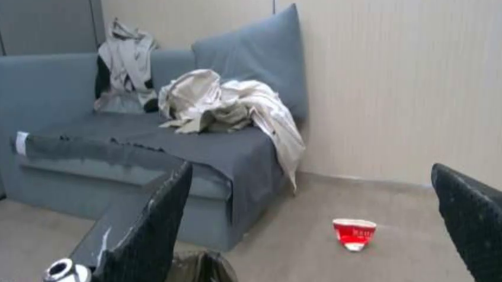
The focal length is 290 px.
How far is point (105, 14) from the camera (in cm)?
197.4
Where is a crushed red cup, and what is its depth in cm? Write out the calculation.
Location: (355, 233)
Opposite edges: (336, 234), (371, 236)
Apparent size = sqrt((371 - 336)^2 + (236 - 234)^2) = 35 px
Real size ≈ 12.7 cm
Depth = focal length * real size / apparent size = 290 * 12.7 / 35 = 105.2 cm
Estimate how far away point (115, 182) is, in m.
1.236
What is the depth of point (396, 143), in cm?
154.3
